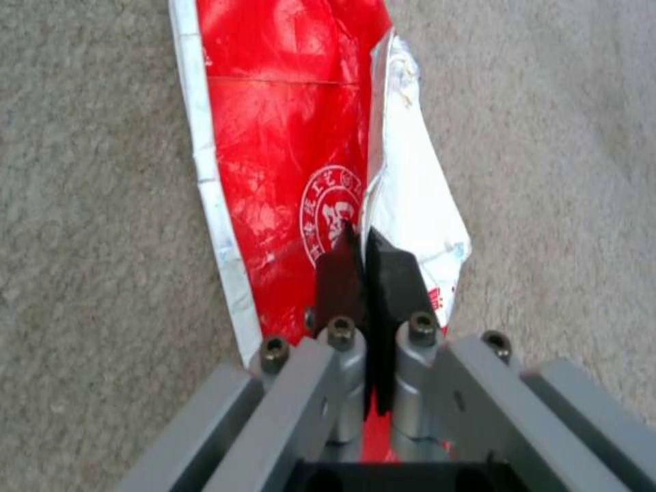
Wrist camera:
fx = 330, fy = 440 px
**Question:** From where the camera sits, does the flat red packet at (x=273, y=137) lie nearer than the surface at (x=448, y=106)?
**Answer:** Yep

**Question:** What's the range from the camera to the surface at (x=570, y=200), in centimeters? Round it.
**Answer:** Around 21 centimeters.

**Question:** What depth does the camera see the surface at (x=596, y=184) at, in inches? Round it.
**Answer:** Maybe 9 inches.

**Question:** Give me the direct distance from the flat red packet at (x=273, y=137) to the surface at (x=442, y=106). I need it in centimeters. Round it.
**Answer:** The distance is about 10 centimeters.

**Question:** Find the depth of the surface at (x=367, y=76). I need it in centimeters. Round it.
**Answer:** About 15 centimeters from the camera.

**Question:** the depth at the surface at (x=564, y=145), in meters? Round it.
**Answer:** 0.21 meters or so.

